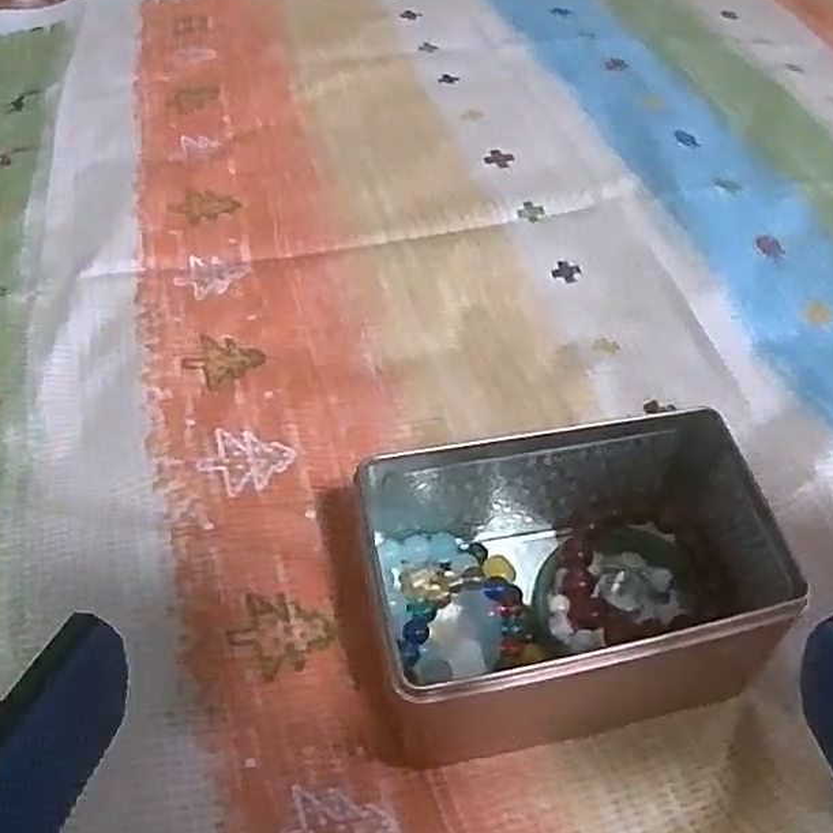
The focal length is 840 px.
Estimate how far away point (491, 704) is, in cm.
24.1
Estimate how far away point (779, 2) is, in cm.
79.3
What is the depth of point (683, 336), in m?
0.43
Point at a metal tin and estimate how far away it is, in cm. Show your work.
Position in the image: (511, 492)
Endpoints: (543, 432), (600, 730)
Size in the image = sqrt((600 - 543)**2 + (730 - 432)**2) = 303 px
Actual size ~ 10.9 cm
Distance = focal length * actual size / size in the image = 840 * 10.9 / 303 = 30.2 cm
